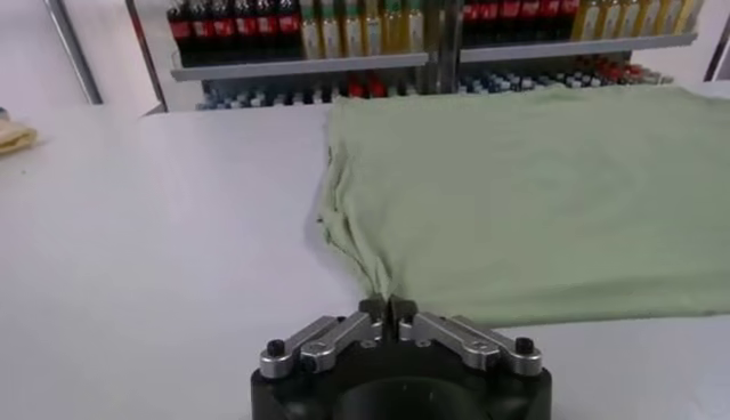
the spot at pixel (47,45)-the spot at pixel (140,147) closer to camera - The spot at pixel (140,147).
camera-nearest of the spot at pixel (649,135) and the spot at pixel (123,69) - The spot at pixel (649,135).
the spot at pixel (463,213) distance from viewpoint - 317 millimetres.
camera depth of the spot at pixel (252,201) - 354 millimetres.
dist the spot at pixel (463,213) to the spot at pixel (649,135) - 301 millimetres.
